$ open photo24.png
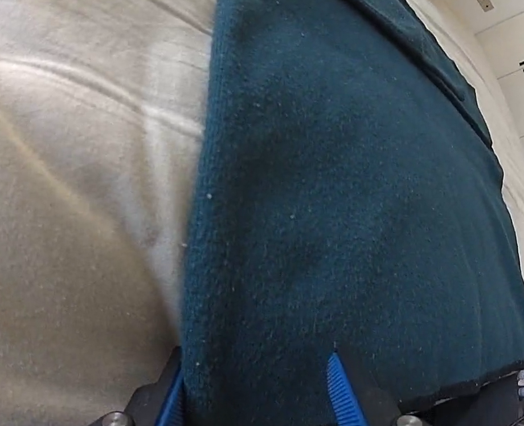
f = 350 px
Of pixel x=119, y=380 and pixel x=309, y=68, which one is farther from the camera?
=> pixel x=309, y=68
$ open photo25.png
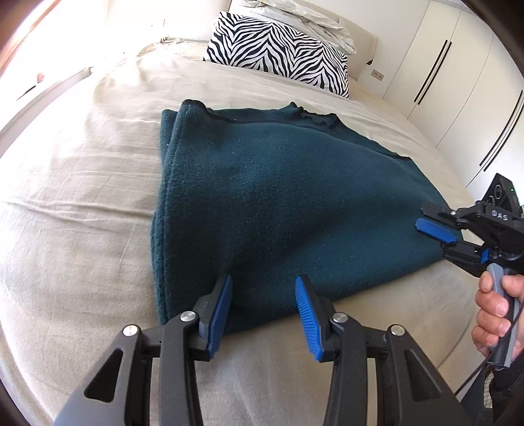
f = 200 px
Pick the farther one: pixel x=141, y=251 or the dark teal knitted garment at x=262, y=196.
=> the dark teal knitted garment at x=262, y=196
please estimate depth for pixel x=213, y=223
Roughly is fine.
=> ~0.14 m
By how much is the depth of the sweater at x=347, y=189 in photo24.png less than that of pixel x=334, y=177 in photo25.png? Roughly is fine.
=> 0.04 m
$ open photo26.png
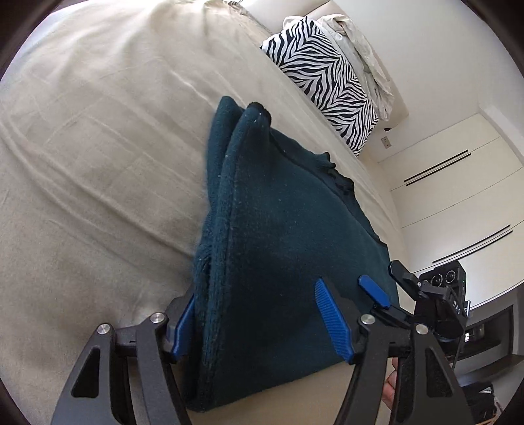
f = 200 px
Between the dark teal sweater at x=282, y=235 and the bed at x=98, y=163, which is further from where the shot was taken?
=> the dark teal sweater
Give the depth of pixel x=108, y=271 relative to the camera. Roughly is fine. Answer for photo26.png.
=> ~0.07 m
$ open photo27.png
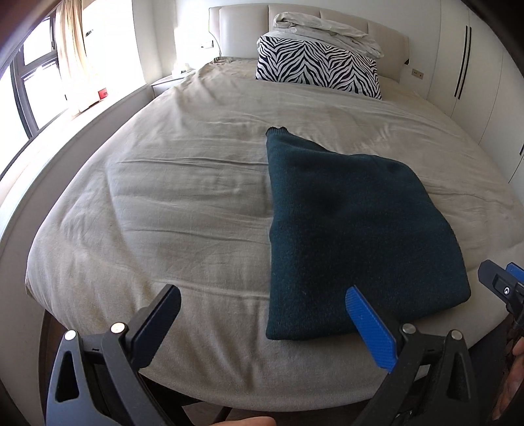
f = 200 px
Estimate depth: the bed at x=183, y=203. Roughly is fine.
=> ~0.25 m
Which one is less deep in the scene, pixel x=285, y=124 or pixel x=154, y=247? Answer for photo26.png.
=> pixel x=154, y=247
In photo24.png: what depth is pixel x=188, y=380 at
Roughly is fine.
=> ~0.09 m
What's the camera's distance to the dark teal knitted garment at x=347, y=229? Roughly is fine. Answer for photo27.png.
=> ~0.17 m
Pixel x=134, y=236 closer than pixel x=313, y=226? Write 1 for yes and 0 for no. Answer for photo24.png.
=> 1
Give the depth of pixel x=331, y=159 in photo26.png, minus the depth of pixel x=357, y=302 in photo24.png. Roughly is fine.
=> 0.25 m
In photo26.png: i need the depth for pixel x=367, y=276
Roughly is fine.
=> ~0.23 m
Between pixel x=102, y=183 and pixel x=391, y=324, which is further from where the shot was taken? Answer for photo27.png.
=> pixel x=102, y=183
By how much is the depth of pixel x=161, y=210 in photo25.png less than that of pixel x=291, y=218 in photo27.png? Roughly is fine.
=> 0.04 m
